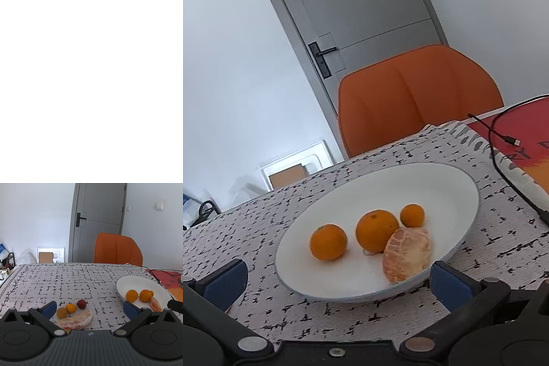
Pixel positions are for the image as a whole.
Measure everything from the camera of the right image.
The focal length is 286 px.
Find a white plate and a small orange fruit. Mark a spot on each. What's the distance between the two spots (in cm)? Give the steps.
White plate: at (444, 186), depth ≈ 27.9 cm
Small orange fruit: at (412, 216), depth ≈ 26.9 cm
Offset in the image plane ≈ 4.7 cm
Depth offset = 27.9 - 26.9 = 1.0 cm
Straight-line distance = sqrt(offset in the image plane^2 + depth offset^2) = sqrt(4.7^2 + 1.0^2) = 4.8 cm
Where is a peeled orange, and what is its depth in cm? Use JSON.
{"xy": [407, 255], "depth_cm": 22.1}
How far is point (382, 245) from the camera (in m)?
0.255
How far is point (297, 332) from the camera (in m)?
0.221
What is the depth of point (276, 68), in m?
1.582
